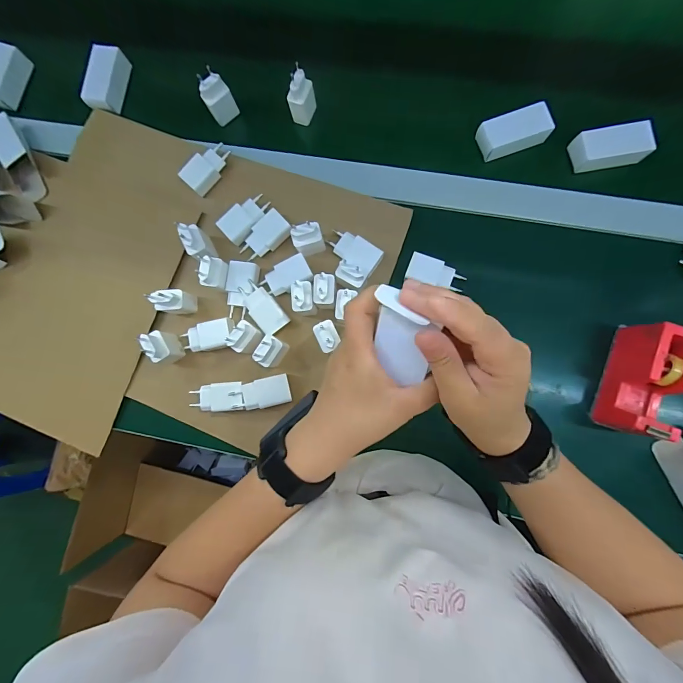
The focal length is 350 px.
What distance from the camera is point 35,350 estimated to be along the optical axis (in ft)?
2.040

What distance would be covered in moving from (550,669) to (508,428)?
0.120m

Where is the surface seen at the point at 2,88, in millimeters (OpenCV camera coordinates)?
(-538, -402, 549)

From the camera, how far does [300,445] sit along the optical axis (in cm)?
25.9

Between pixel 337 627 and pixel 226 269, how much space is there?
42.4 centimetres

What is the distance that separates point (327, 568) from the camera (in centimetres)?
19.2

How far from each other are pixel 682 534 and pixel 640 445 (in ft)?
0.386

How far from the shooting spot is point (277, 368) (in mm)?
496

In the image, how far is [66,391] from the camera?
2.218 ft

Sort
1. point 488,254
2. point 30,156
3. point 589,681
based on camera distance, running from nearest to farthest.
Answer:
point 589,681, point 30,156, point 488,254

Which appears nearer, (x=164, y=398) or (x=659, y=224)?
(x=164, y=398)

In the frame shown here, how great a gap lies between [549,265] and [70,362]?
952 mm

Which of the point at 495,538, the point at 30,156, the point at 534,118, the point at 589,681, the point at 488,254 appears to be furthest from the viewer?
the point at 488,254

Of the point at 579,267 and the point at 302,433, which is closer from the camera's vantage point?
the point at 302,433

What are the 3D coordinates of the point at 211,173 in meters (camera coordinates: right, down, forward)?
(-0.188, -0.244, 0.502)

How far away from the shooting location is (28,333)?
1.984 ft

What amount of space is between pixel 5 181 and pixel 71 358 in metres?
0.312

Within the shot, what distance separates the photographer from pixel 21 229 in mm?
529

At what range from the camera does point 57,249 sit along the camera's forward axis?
582 millimetres

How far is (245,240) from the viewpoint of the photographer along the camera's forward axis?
1.618 feet

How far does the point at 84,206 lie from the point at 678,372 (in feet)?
2.828

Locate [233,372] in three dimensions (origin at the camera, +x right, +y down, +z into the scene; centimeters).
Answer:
(-15.6, 4.5, 49.8)

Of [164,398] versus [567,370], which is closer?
[164,398]
